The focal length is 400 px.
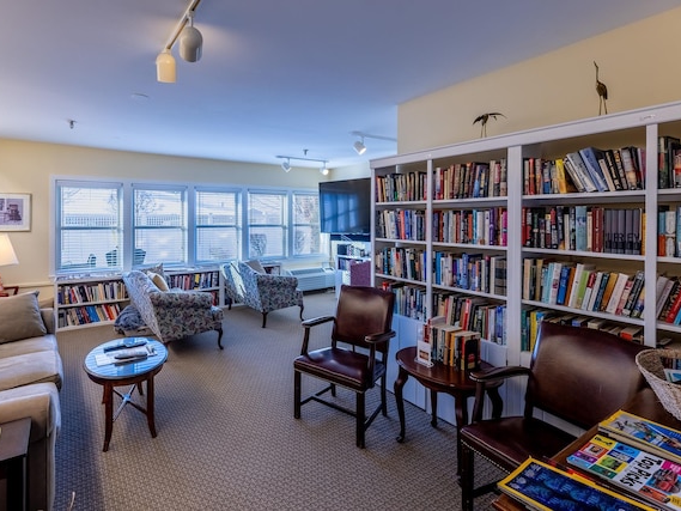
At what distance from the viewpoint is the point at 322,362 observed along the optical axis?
275cm

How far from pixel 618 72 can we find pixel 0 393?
4.02 meters

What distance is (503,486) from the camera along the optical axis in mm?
941

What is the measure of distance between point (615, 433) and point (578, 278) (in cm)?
120

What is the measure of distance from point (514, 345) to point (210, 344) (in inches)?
134

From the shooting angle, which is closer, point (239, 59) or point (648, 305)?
point (648, 305)

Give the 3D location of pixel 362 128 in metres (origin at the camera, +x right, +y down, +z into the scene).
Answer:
(0.24, -1.44, 4.51)

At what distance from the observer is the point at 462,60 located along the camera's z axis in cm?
264

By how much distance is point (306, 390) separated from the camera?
3391 millimetres

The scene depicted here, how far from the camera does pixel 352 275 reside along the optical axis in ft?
18.7

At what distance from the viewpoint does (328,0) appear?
1913 millimetres

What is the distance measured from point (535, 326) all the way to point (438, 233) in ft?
2.99

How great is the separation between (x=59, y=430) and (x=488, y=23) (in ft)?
11.7

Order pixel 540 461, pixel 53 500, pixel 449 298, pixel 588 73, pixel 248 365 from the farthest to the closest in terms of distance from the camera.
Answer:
pixel 248 365
pixel 449 298
pixel 588 73
pixel 53 500
pixel 540 461

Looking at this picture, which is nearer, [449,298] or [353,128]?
[449,298]

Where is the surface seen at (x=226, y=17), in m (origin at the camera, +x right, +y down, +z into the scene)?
(-0.60, -1.24, 2.06)

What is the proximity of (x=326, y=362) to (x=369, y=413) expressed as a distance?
615 mm

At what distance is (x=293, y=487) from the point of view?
215 cm

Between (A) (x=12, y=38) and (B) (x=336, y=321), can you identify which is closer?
(A) (x=12, y=38)

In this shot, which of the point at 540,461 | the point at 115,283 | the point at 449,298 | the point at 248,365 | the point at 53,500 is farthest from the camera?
the point at 115,283

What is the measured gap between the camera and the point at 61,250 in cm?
531

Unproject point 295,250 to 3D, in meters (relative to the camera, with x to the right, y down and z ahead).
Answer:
(-0.90, -0.09, 7.79)

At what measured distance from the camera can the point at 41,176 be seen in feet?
16.6
